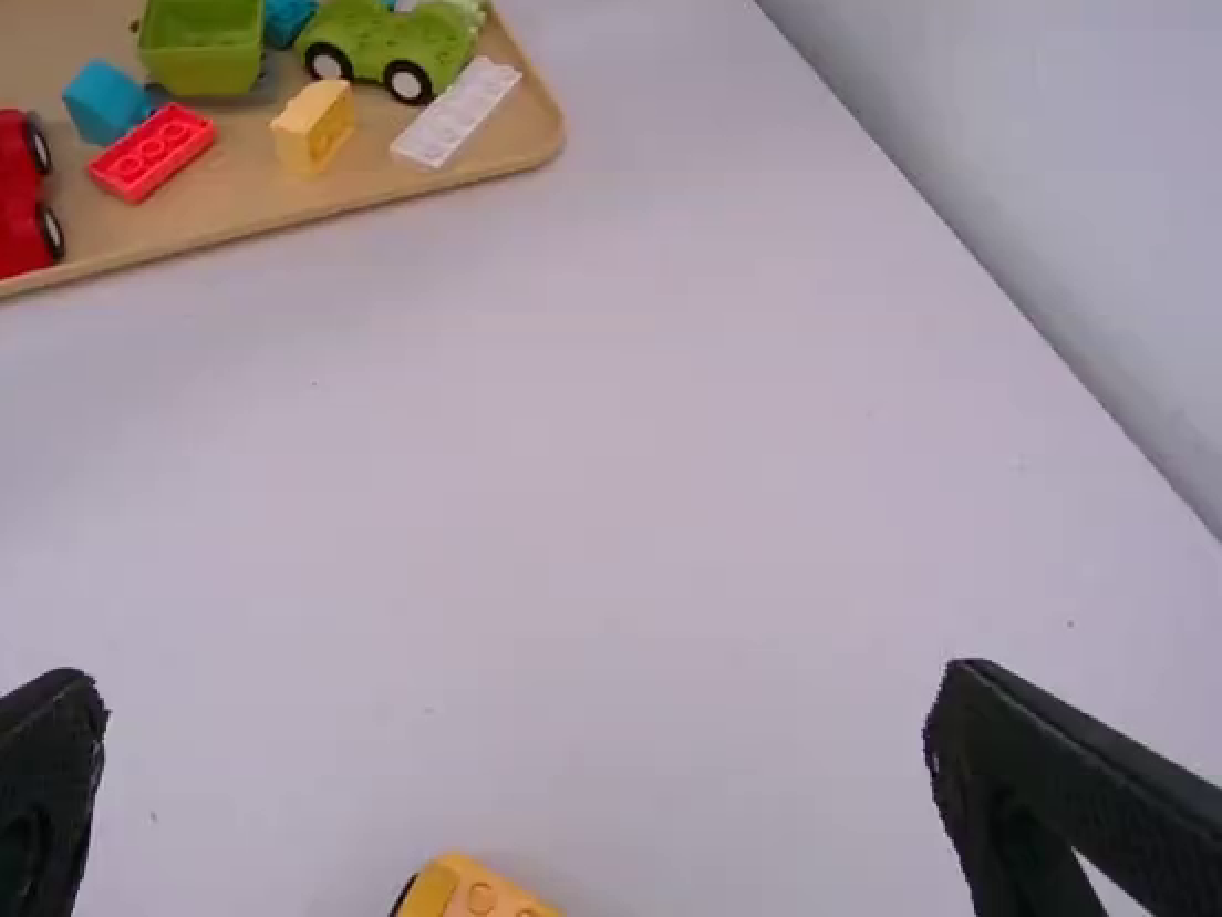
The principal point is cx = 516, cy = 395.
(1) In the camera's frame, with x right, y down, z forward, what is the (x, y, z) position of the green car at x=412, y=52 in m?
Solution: [-0.059, -0.195, 0.492]
